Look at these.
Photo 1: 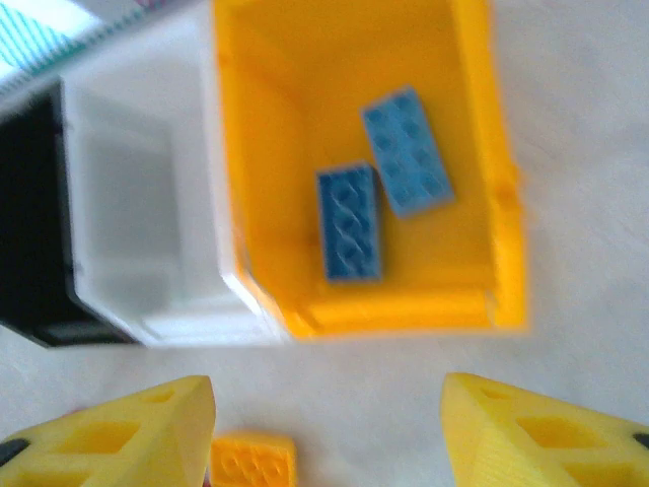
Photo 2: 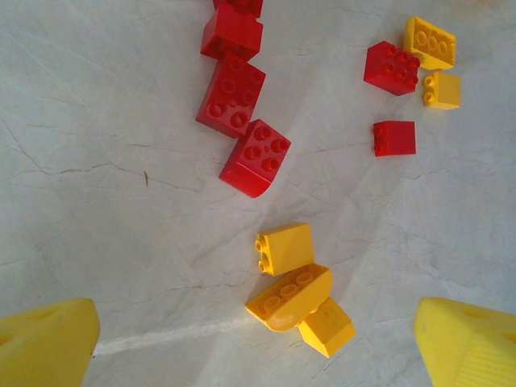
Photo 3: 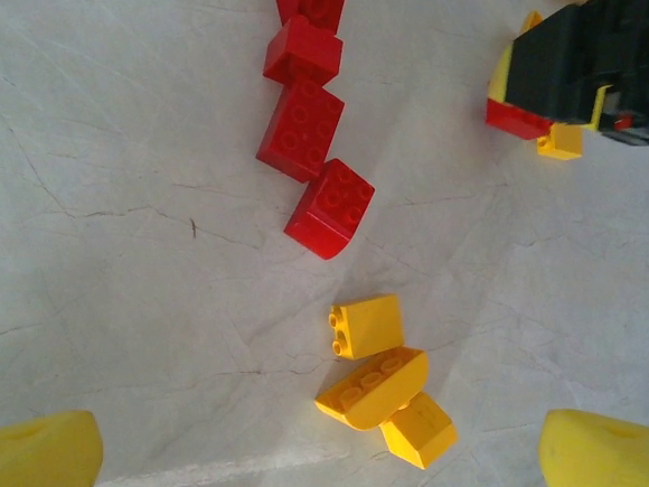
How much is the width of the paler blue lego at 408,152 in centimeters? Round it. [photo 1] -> Approx. 3 centimetres.
